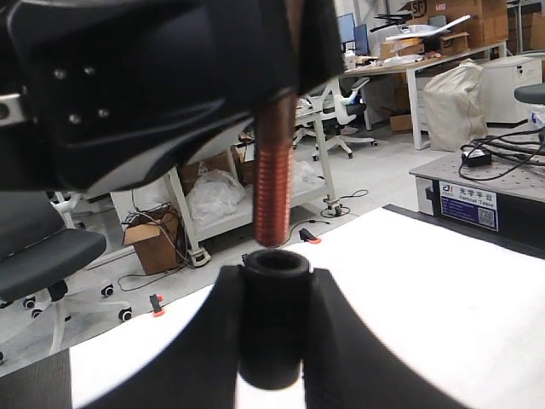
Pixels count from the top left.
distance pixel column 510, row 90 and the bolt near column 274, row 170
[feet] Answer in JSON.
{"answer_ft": 14.2}
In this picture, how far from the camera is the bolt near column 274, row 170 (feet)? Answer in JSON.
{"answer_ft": 0.3}
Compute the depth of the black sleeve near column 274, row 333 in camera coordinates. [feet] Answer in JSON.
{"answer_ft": 0.4}
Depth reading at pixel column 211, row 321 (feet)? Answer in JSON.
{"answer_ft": 0.3}
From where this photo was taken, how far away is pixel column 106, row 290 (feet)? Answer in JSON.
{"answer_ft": 8.3}
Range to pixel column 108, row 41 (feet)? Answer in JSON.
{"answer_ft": 0.3}
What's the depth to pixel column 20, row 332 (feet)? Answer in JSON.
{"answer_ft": 7.4}
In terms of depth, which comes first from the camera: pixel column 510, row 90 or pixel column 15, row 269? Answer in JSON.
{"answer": "pixel column 15, row 269"}
